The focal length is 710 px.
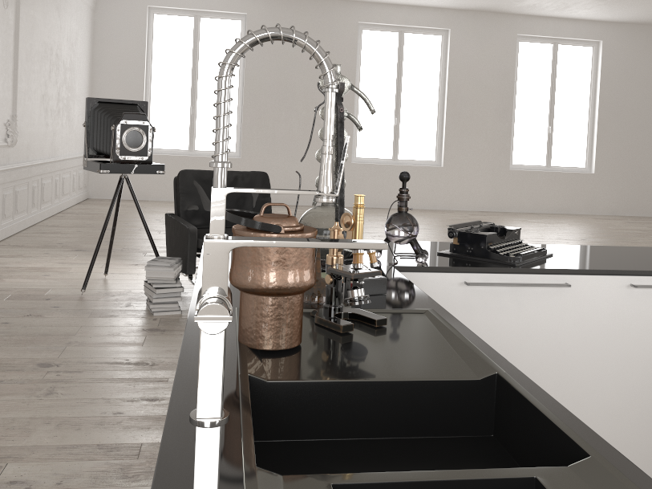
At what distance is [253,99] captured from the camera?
41.8 feet

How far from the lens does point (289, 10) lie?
12567 mm

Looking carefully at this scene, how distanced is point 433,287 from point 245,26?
11205mm

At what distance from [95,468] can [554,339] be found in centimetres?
178

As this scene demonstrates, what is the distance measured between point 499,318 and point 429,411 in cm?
121

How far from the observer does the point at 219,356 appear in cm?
105

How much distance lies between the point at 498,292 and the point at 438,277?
0.22 m

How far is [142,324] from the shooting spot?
4.82m

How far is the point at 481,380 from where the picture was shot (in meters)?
1.32

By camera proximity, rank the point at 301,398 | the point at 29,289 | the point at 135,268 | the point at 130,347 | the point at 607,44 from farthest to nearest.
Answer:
1. the point at 607,44
2. the point at 135,268
3. the point at 29,289
4. the point at 130,347
5. the point at 301,398

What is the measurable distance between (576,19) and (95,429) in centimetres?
1281

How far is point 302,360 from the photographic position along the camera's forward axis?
1376 mm

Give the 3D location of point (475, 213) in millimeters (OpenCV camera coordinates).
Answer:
(2806, -584, 13209)

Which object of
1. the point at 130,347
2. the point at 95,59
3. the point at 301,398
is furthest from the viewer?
the point at 95,59

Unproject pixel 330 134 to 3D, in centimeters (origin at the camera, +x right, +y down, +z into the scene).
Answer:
(1, -16, 103)

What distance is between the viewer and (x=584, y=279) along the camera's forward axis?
2474 mm

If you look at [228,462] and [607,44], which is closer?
[228,462]

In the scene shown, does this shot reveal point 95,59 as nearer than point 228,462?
No

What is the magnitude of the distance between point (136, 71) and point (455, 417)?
12.1 m

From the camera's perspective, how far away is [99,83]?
12.3 metres

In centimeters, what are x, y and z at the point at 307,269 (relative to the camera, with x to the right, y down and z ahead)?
(-4, 5, 140)

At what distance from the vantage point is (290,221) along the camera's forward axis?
4.59ft

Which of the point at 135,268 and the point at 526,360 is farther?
the point at 135,268
